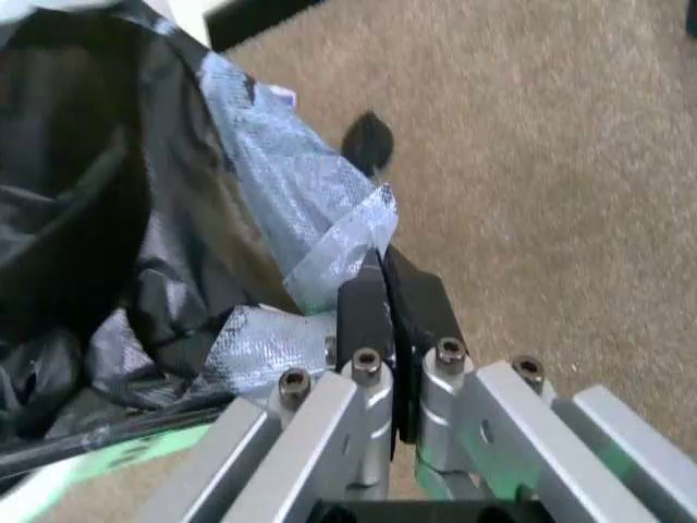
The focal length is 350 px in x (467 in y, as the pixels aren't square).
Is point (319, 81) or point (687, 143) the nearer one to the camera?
point (687, 143)

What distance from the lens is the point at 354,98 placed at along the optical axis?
0.450 metres

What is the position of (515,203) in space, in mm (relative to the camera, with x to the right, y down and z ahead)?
(176, -44, 357)

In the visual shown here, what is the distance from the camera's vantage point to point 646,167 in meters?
0.324

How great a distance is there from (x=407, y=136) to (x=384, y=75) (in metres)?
0.074

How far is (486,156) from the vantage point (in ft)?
1.237

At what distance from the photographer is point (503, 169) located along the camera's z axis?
36.8 centimetres

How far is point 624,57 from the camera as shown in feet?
1.149

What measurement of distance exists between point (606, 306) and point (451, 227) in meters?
0.148

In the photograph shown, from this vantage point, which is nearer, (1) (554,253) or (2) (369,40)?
(1) (554,253)

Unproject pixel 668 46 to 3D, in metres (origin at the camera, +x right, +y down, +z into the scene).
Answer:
(0.317, -0.156, 0.339)

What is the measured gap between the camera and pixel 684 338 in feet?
0.951

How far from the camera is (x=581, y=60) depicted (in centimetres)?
36.3

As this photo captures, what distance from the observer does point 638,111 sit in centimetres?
33.6

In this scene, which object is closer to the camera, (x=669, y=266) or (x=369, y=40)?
(x=669, y=266)

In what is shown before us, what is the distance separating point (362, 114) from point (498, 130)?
15.9 centimetres

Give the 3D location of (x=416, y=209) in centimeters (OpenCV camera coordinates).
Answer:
(8.2, -4.3, 39.2)

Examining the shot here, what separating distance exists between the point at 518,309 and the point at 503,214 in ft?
0.245

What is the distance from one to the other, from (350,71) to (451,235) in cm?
21.4

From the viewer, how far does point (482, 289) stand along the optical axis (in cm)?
35.2

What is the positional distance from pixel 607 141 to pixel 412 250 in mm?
204
